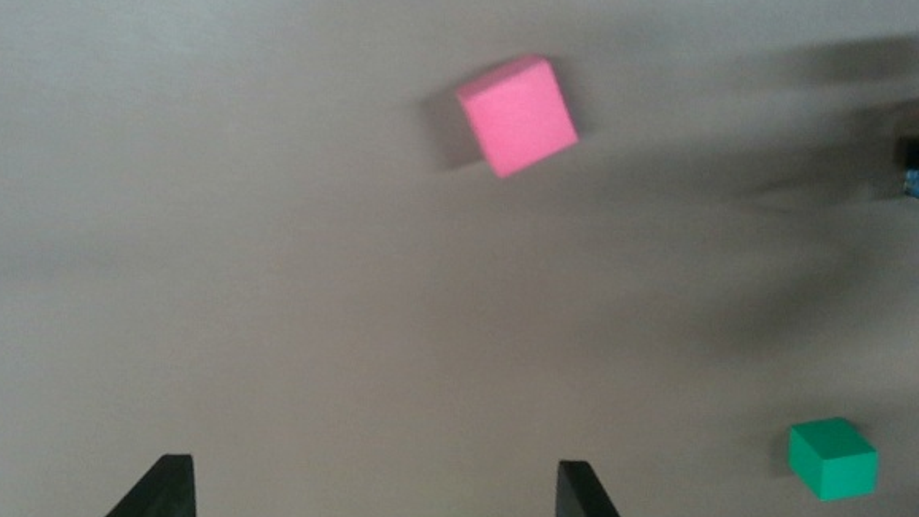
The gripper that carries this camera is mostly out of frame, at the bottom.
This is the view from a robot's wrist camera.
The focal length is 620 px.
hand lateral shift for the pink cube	right 76 millimeters
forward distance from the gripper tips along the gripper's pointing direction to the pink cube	259 millimeters
